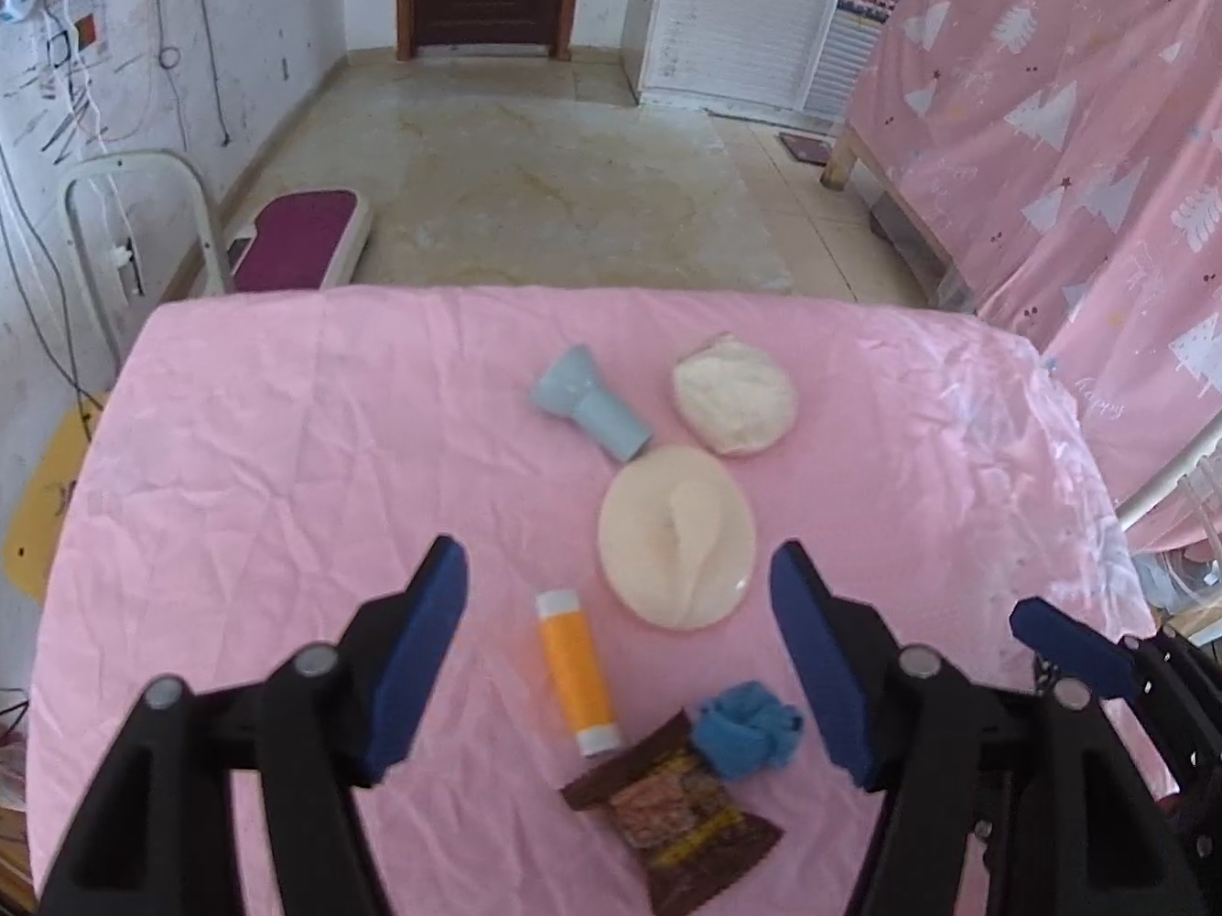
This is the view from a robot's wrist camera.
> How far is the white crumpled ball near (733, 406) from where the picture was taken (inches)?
approximately 8.9in
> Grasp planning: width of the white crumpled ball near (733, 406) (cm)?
approximately 5.2cm
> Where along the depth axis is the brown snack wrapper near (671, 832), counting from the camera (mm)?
approximately 133mm
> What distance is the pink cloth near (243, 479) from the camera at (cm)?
approximately 19.6cm
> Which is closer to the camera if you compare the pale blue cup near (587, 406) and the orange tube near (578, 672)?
the orange tube
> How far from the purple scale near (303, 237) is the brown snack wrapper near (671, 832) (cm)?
approximately 146.3cm
